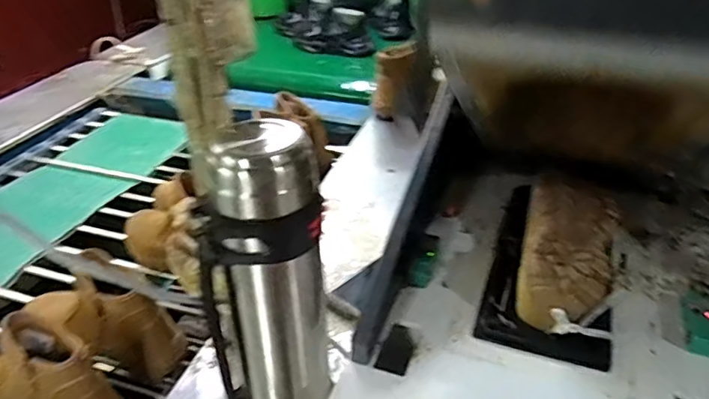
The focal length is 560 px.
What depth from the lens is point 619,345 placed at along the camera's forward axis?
631mm

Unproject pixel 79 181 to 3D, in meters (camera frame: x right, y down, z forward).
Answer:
(-0.699, -0.047, 1.426)

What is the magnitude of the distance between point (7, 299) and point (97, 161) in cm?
62.9

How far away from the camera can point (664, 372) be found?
61.3 cm

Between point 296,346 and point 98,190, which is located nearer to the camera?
point 296,346

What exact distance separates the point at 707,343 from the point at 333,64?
5.594 feet

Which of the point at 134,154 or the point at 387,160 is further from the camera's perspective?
the point at 134,154

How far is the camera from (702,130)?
0.576 metres

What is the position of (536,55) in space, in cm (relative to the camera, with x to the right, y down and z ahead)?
(15.4, -12.2, 47.4)

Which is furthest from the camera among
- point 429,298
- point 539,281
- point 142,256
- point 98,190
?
point 98,190

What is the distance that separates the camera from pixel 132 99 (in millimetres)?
1848

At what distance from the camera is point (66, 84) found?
6.124 ft

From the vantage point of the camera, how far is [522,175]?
93.3 centimetres

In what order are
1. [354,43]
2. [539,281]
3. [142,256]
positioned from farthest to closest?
[354,43]
[142,256]
[539,281]

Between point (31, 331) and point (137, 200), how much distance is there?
2.086ft

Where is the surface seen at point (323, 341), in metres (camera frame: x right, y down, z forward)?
(-0.037, 0.171, 0.676)

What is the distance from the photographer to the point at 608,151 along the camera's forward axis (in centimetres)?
85.7

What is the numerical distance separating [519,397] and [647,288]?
0.273 meters

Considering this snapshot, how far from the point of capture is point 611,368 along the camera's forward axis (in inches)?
24.28

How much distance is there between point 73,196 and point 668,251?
4.121 ft

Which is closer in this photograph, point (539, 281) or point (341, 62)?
point (539, 281)

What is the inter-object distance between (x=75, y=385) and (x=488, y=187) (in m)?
0.673

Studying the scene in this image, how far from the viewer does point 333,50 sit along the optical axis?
218.3 centimetres
